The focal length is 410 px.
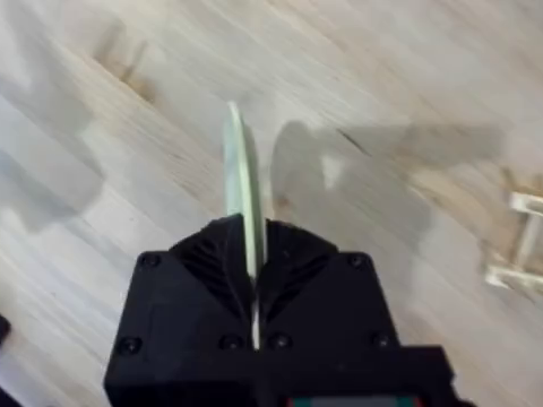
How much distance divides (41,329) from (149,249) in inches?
6.23

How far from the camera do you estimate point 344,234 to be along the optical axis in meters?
0.40

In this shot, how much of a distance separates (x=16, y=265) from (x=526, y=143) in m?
0.51

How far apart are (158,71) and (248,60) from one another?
0.286ft

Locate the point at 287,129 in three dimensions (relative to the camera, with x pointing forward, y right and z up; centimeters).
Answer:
(38.7, 1.5, 6.9)

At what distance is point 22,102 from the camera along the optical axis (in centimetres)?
41.1

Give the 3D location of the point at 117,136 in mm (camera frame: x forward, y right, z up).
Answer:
(405, -154, 67)

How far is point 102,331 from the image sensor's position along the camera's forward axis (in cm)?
43.4

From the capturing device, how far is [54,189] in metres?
0.42

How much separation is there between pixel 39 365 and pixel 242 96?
36.7 cm

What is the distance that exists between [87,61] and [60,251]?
0.650ft

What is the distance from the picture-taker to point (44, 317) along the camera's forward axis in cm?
43.9

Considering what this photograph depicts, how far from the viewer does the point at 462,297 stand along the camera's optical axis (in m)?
0.39

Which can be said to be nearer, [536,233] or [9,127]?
[536,233]

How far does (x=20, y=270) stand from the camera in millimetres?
435

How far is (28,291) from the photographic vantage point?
1.433ft

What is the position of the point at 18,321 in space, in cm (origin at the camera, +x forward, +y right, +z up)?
(44.3, -27.8, -13.0)

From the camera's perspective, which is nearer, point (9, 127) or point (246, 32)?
point (246, 32)

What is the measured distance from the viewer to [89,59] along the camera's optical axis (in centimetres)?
39.8

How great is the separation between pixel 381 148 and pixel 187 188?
188 millimetres
